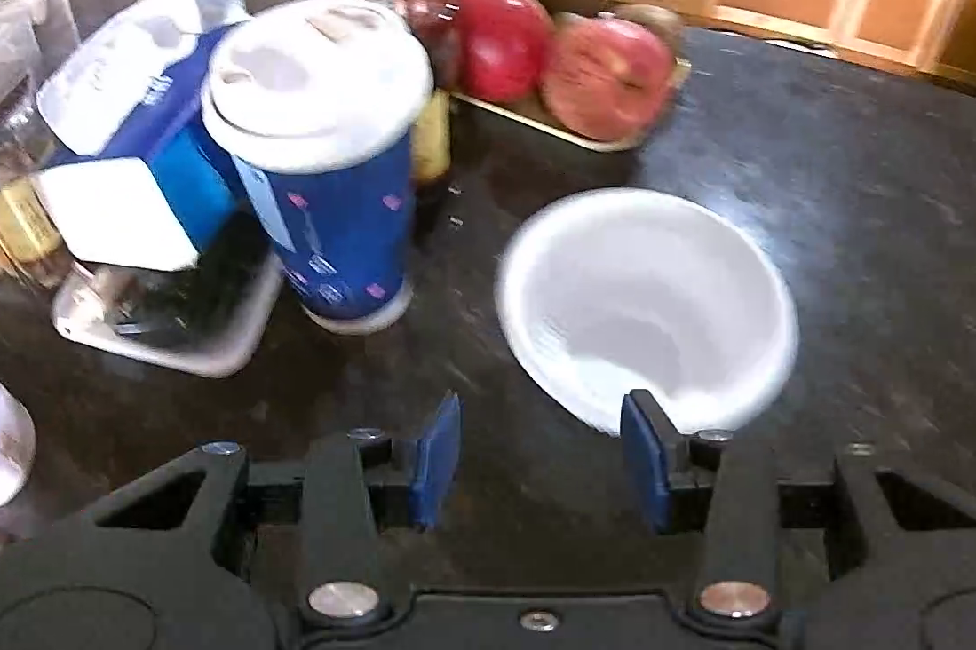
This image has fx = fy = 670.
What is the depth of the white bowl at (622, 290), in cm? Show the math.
Real size ≈ 13.0 cm
Edge pixels: (498, 312), (794, 309)
Apparent size = √((794 − 498)² + (312 − 309)²) = 296 px
Depth = focal length × real size / apparent size = 670 × 13.0 / 296 = 29.4 cm
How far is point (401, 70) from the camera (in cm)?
23.9
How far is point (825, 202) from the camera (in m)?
0.422
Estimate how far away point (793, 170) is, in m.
0.441
